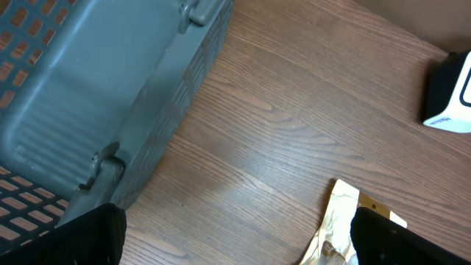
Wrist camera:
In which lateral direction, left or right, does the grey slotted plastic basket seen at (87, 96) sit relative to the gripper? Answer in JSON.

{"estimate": "left"}

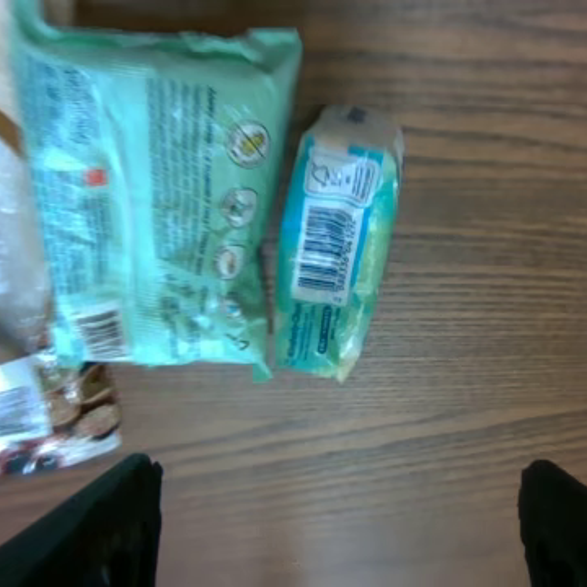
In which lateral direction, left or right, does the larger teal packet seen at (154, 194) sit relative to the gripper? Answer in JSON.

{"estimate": "left"}

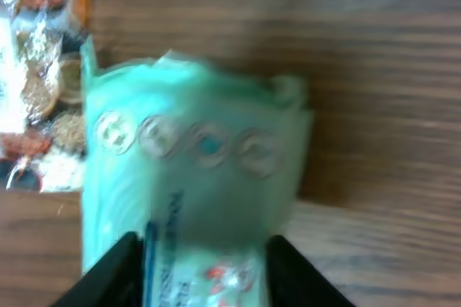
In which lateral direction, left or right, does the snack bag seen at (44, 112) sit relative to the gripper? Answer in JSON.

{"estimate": "left"}

